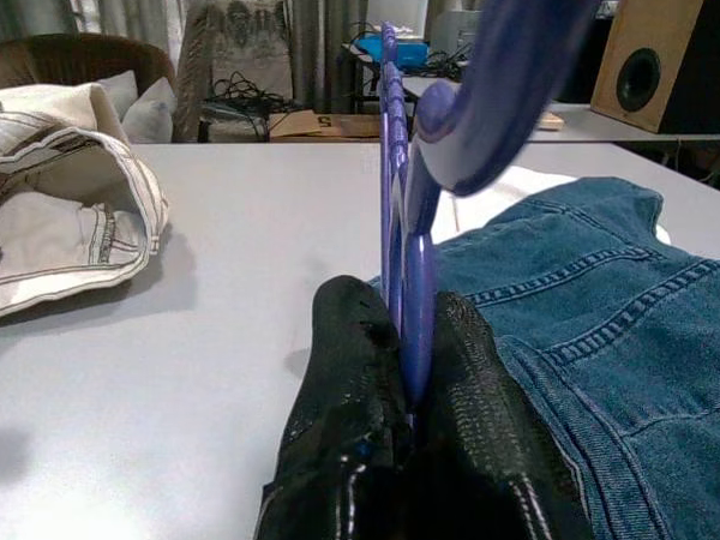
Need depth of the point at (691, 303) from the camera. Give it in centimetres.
Somewhere near 23.5 centimeters.
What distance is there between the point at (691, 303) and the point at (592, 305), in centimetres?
Around 5.0 centimeters.
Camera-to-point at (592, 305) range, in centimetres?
Roughly 27.6 centimeters.
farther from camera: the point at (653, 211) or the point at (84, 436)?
The point at (653, 211), it's more distant.
